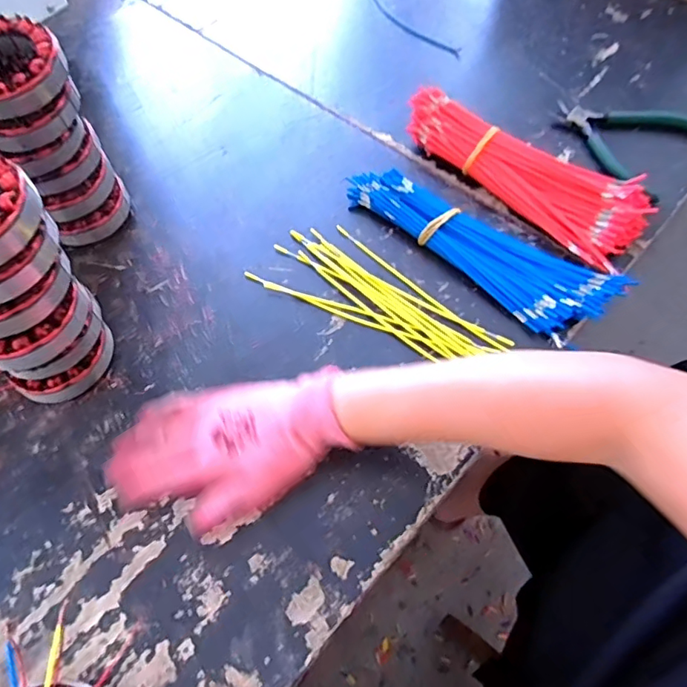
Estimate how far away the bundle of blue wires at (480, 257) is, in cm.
50.5
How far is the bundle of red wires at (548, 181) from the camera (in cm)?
53.3
